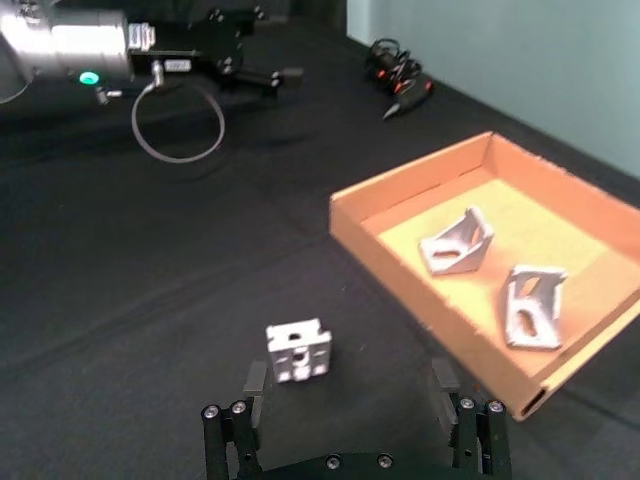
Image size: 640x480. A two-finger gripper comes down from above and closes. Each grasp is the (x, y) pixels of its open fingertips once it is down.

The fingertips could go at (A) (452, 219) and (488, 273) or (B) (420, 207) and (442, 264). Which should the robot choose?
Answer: A

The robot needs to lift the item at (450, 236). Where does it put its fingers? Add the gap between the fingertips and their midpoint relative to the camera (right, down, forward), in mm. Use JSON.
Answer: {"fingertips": [[450, 217], [469, 278]], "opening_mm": 68, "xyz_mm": [112, 4, 316]}

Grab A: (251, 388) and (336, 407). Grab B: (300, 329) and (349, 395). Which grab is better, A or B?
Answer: B

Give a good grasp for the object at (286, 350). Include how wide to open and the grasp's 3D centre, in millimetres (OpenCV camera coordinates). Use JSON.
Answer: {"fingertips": [[239, 382], [359, 357]], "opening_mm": 75, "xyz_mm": [-11, 79, 242]}

